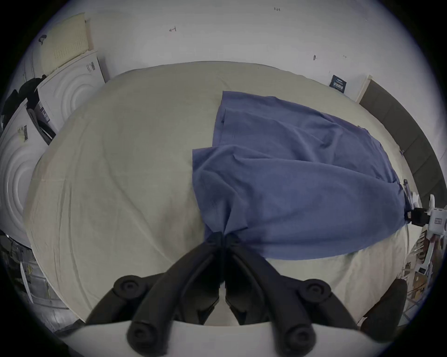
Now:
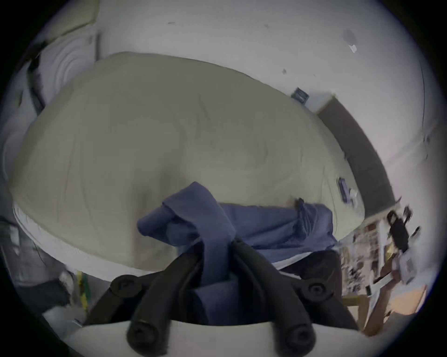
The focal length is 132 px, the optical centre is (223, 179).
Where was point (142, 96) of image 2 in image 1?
[151, 100]
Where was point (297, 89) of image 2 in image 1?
[334, 77]
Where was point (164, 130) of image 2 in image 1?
[187, 144]
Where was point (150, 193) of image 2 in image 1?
hidden
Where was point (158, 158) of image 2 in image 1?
[178, 207]
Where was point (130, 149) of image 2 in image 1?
[127, 188]
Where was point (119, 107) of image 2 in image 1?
[120, 120]
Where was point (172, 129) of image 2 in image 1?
[200, 140]
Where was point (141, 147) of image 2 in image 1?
[145, 184]
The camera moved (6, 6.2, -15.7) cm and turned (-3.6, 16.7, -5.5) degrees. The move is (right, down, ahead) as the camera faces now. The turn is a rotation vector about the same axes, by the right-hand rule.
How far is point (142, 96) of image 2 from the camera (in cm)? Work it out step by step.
Match in image 1: (151, 100)
Lens distortion: too large to triangulate
Depth by eye ≈ 34.0 cm
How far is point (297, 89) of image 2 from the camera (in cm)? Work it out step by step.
Match in image 1: (334, 77)
Lens distortion: too large to triangulate
Depth by eye ≈ 92.7 cm
